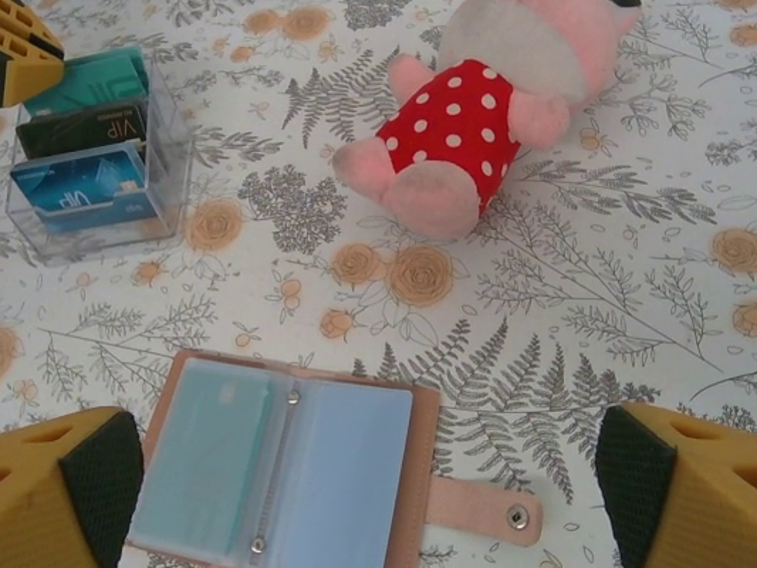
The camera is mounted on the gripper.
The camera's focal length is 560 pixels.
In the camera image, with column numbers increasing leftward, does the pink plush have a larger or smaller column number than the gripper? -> Smaller
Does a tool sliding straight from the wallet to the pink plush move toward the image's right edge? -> Yes
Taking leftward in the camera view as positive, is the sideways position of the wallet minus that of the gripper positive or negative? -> Positive
